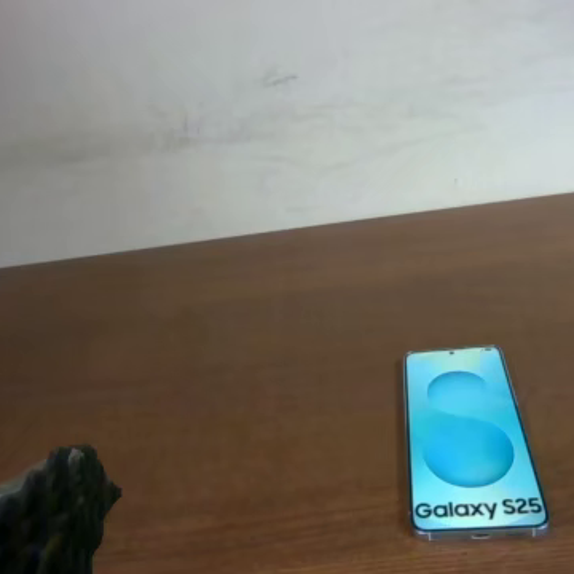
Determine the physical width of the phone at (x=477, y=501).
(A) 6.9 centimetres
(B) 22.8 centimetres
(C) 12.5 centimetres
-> A
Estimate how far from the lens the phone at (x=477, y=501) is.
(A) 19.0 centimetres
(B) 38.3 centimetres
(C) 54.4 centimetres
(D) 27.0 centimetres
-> D
